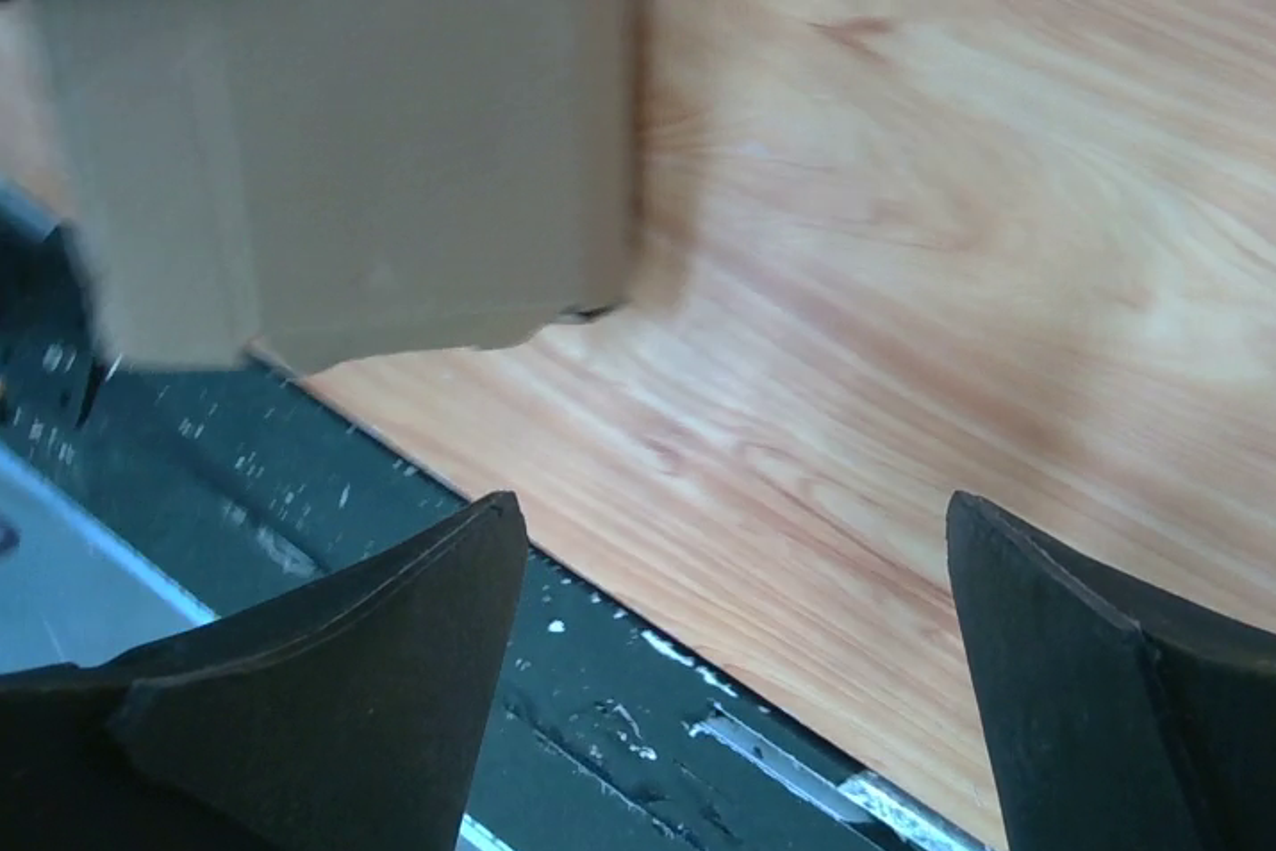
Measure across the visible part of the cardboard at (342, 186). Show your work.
Physical span ≈ 12.9 cm
Edges: (70, 186), (629, 186)
Apparent span = 629 - 70 = 559 px
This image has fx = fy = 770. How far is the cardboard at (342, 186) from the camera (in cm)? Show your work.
Distance = focal length · physical span / apparent span = 770 · 12.9 / 559 = 17.8 cm
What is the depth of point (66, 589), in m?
0.372
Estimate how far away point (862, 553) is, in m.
0.247
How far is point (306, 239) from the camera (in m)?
0.168
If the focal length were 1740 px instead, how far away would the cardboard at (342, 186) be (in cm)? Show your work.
Distance = focal length · physical span / apparent span = 1740 · 12.9 / 559 = 40.2 cm
